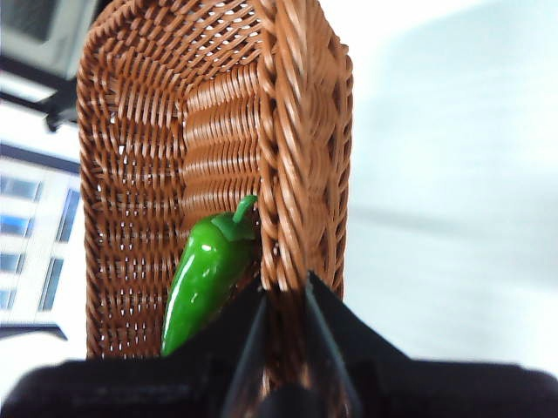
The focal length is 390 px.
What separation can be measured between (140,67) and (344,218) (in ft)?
0.567

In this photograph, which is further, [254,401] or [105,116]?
[105,116]

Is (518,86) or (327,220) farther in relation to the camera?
(518,86)

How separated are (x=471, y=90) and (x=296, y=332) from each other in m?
0.247

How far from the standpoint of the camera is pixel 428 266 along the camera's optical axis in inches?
11.11

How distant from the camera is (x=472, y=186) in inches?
10.63

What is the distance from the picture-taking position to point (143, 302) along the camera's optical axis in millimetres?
256

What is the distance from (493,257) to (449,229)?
0.113 feet

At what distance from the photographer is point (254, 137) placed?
0.225 m

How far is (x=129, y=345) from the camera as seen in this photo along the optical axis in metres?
0.249

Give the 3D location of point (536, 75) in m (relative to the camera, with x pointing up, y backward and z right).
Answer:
(0.086, -0.255, 0.162)

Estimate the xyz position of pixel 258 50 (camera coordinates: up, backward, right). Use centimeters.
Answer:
(8.9, -22.3, -1.6)

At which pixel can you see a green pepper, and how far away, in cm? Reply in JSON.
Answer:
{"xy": [205, 279], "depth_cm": 19.1}

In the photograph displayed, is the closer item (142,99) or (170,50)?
(170,50)

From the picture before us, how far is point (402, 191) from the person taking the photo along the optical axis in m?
0.309

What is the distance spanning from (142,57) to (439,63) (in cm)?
21.9

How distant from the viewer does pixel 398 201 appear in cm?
31.0

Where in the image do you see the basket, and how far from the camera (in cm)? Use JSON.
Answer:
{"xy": [149, 174], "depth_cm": 26.4}

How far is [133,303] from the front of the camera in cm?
25.3
